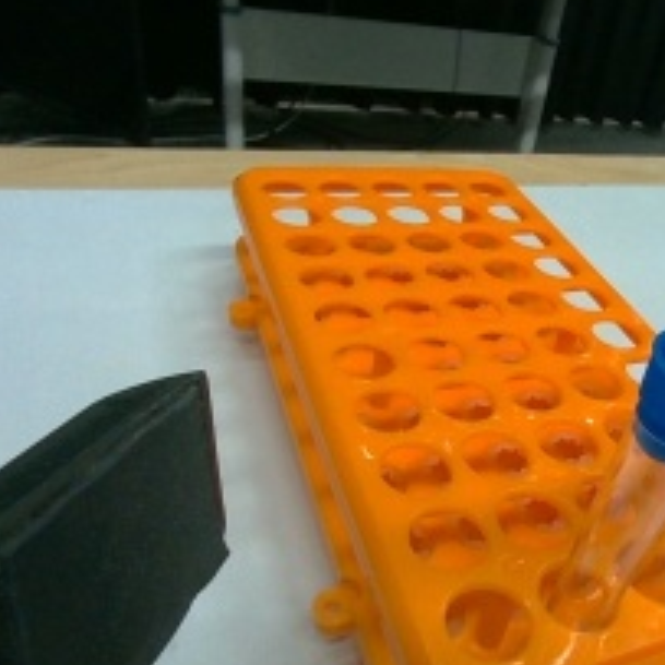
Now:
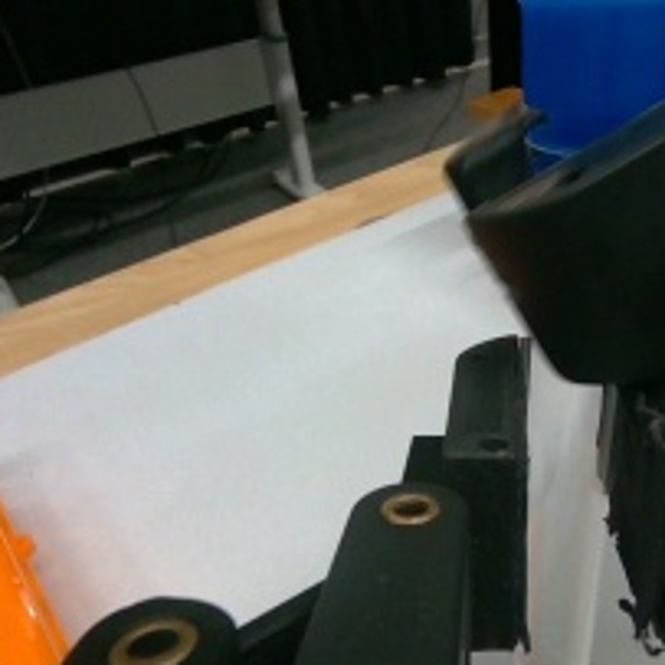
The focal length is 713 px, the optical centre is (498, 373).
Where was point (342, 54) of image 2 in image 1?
[582, 77]
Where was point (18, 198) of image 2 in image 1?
[271, 105]
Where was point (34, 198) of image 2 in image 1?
[284, 109]
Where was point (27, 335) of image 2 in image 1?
hidden
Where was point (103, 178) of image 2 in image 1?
[344, 112]
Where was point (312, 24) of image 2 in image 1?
[568, 43]
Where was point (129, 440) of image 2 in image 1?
hidden
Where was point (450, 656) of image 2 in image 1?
on the gripper
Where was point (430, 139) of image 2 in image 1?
hidden
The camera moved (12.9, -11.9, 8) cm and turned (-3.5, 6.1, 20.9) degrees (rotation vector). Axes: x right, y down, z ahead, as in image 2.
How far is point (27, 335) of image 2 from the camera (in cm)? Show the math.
In image 1: hidden, so can't triangulate
Estimated depth: about 40.2 cm
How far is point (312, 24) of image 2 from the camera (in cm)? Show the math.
In image 1: (568, 43)
Lens distortion: small
Without the rotation = (568, 43) rotated by (3.5, -6.1, -20.9) degrees = (360, -2)
Parallax in x = 360 - 312 = 48 px
Pixels from centre = 360 - 498 = -138 px
Depth = (focal length * move right - pixels from centre * move ahead) / parallax = (713 * 12.9 - (-138) * 8) / 48 = (9197.7 - (-1104)) / 48 = 10301.7 / 48 = 214.6 cm
